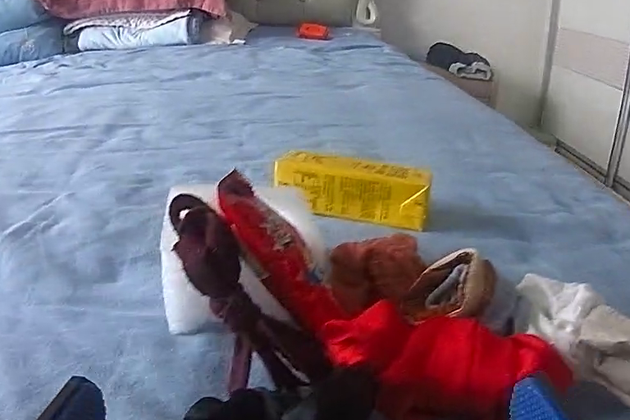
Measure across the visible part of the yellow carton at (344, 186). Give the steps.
Physical size ~ 12.1 cm
Endpoints: (274, 176), (429, 200)
Size in the image = sqrt((429 - 274)**2 + (200 - 176)**2) = 157 px
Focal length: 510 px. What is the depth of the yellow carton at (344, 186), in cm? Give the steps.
Distance from the camera = focal length * physical size / size in the image = 510 * 12.1 / 157 = 39.3 cm
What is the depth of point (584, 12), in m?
1.82
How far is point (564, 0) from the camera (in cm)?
194.2
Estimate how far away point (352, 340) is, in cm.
19.7
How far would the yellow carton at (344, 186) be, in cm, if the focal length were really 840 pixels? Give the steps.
Distance from the camera = focal length * physical size / size in the image = 840 * 12.1 / 157 = 64.7 cm
